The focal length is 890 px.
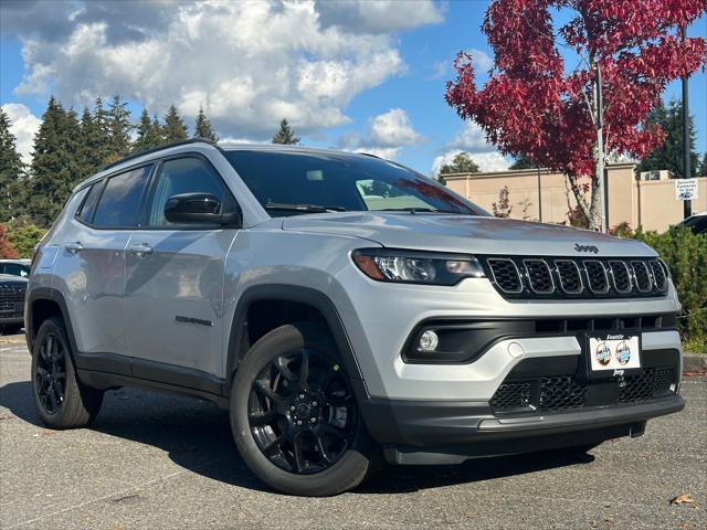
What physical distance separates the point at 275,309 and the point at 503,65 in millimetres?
8822

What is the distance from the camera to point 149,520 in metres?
4.03

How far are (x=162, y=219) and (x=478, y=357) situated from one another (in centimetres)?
252

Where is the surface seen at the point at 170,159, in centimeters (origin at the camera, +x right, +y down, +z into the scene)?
(-115, -67, 562)

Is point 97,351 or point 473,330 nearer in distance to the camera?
point 473,330

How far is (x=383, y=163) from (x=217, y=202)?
1.50 metres

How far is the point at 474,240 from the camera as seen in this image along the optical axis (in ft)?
12.7

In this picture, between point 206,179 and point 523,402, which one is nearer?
point 523,402

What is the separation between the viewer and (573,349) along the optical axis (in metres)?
3.85

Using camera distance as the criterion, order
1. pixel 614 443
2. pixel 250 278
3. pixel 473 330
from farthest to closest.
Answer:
pixel 614 443 > pixel 250 278 > pixel 473 330

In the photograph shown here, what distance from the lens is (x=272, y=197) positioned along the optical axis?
4.84 m

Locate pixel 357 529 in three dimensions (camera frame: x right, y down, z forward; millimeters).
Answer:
(16, 1119, 3766)

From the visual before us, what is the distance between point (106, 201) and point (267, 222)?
83.3 inches

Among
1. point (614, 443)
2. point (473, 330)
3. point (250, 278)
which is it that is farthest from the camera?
point (614, 443)

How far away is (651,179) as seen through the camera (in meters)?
58.4

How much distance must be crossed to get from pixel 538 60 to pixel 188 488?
9142 millimetres

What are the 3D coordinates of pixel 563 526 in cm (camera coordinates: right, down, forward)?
(90, 111, 379)

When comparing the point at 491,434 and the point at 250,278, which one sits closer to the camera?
the point at 491,434

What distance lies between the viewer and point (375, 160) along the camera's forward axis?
5.90 meters

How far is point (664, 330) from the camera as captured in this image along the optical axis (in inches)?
170

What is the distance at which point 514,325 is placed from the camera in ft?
12.3

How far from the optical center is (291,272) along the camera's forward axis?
166 inches

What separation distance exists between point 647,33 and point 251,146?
799 cm
